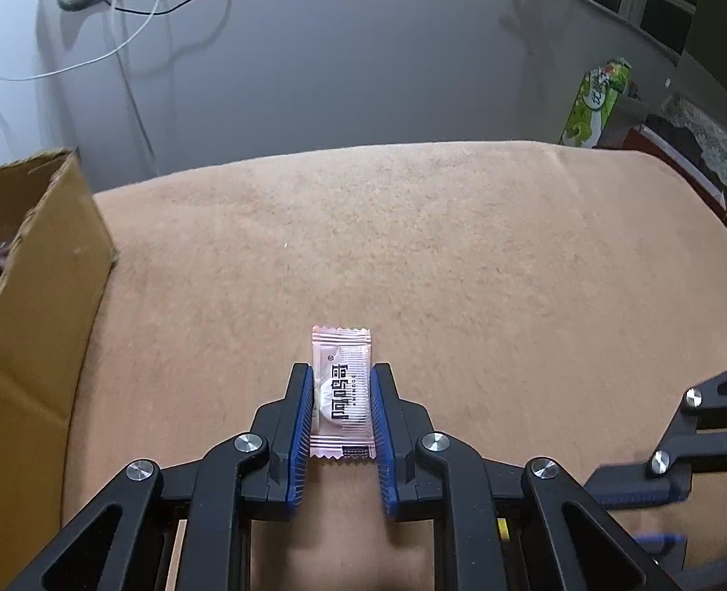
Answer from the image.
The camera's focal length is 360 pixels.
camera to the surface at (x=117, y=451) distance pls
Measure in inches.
around 4.0 inches
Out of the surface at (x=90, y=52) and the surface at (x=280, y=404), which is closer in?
the surface at (x=280, y=404)
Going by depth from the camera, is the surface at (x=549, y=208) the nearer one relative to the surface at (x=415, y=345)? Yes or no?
no
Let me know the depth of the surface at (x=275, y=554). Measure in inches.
around 3.6 inches
